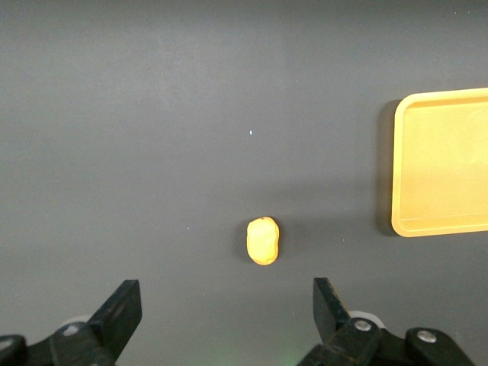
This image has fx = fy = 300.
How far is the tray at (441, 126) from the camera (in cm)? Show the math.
Physical span ≈ 26.4 cm
Edge pixels: (439, 92), (439, 233)
Apparent span = 233 − 92 = 141 px
Distance from the camera = focal length × physical span / apparent span = 300 × 26.4 / 141 = 56.2 cm
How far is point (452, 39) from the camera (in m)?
0.51
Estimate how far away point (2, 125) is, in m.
0.53
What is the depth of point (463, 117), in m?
0.54
